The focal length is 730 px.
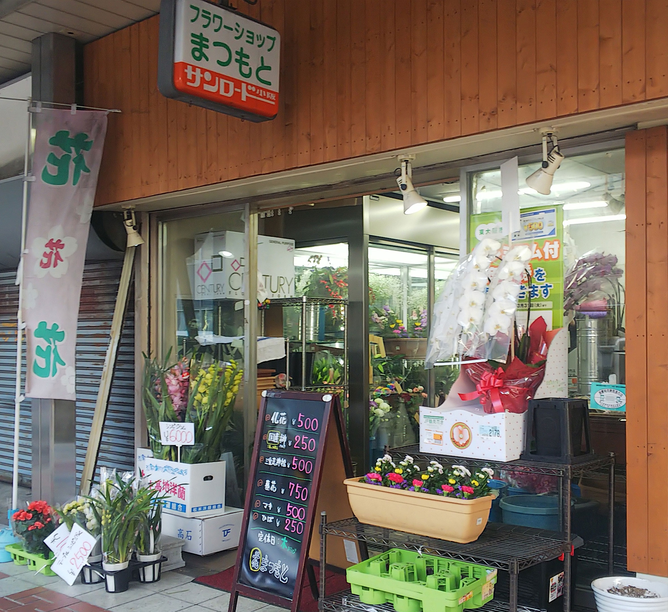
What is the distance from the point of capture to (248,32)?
393cm

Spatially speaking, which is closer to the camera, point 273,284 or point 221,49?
point 221,49

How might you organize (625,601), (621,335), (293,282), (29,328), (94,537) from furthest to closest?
(293,282) → (29,328) → (94,537) → (621,335) → (625,601)

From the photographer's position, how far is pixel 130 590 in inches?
166

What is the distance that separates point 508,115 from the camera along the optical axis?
340 cm

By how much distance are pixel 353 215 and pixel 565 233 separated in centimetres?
285

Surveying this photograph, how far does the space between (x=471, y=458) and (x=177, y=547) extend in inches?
88.0

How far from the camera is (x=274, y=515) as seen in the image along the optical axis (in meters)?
3.79

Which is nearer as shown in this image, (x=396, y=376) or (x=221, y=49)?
(x=221, y=49)

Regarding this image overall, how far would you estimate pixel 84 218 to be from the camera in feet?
17.2

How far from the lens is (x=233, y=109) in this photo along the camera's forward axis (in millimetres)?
3863

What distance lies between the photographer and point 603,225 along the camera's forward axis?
3.56 m

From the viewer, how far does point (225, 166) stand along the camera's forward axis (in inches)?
182

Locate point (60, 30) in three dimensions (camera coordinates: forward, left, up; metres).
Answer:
(5.49, 2.06, 2.08)

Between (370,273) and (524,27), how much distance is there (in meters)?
3.41

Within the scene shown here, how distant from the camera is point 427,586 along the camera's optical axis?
308 cm

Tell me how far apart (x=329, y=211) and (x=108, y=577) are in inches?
139

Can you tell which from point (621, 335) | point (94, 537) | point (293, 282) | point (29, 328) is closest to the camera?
point (621, 335)

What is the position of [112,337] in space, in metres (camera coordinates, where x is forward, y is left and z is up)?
(5.68, 1.73, -0.25)

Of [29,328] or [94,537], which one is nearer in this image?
[94,537]

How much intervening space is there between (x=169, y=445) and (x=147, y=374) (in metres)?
0.59

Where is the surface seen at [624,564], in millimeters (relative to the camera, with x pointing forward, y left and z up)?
(3555, -1420, -1263)

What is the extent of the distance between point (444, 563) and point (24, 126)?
15.6ft
